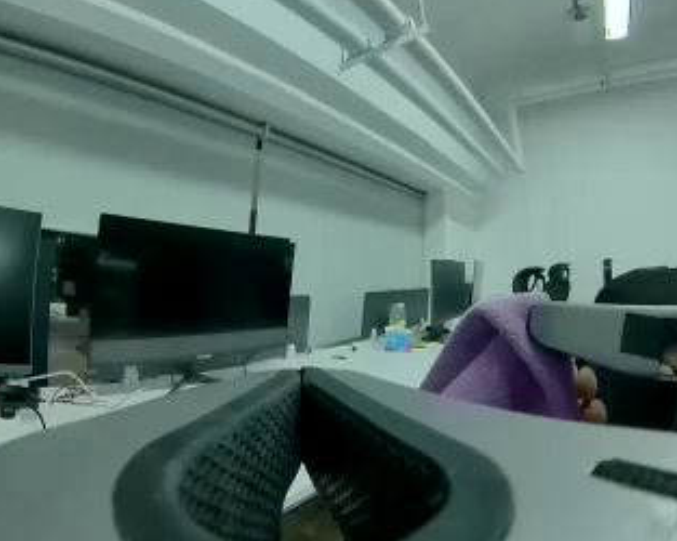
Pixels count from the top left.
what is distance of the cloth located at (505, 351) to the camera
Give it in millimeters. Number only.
198

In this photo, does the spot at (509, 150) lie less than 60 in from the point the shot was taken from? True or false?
False.

